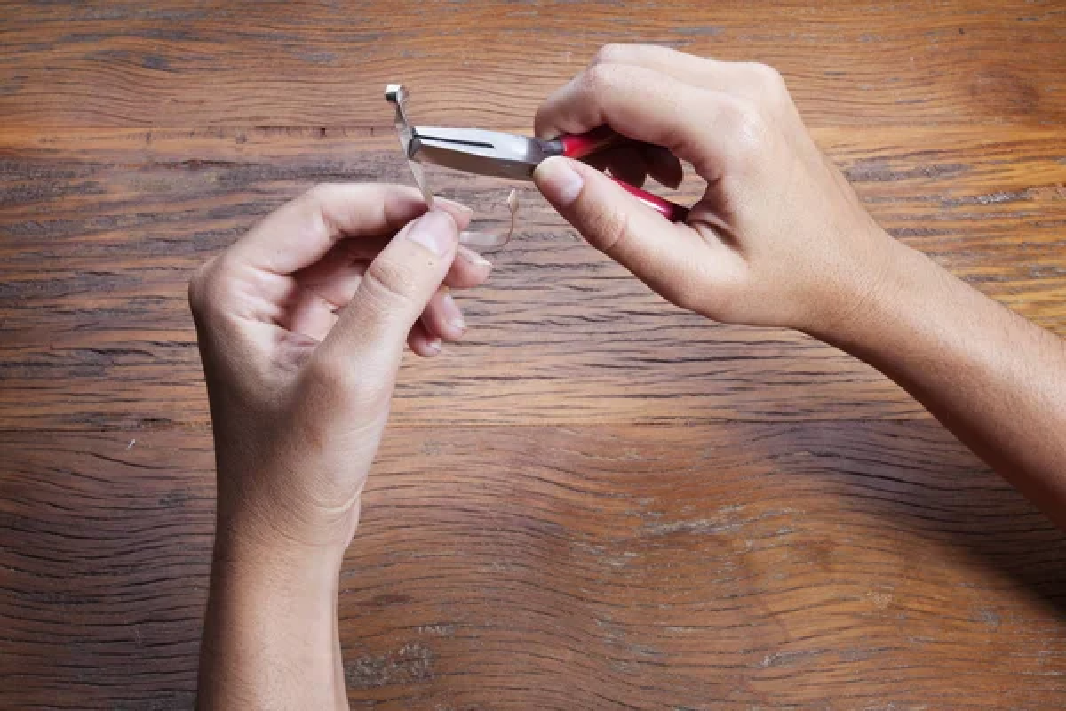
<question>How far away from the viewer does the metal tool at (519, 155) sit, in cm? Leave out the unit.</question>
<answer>63.0</answer>
